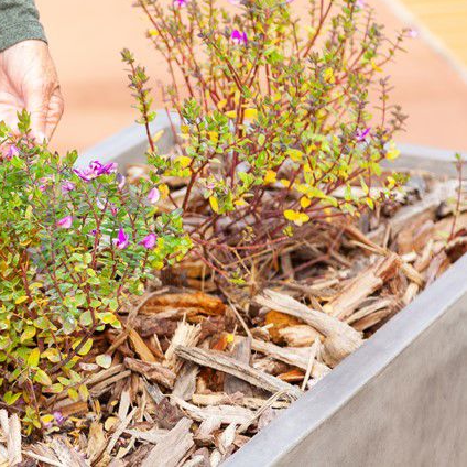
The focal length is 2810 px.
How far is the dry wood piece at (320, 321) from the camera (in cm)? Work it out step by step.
Endpoints: (268, 289), (349, 354)
Physical size ≈ 9.9 cm
Apparent size = √((349 - 268)² + (354 - 289)²) = 104 px
Depth = focal length × physical size / apparent size = 2810 × 9.9 / 104 = 267.5 cm
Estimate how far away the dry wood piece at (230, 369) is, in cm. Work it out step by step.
Endpoints: (177, 346), (301, 393)
Physical size ≈ 12.3 cm
Apparent size = √((301 - 177)² + (393 - 346)²) = 133 px
Depth = focal length × physical size / apparent size = 2810 × 12.3 / 133 = 259.9 cm
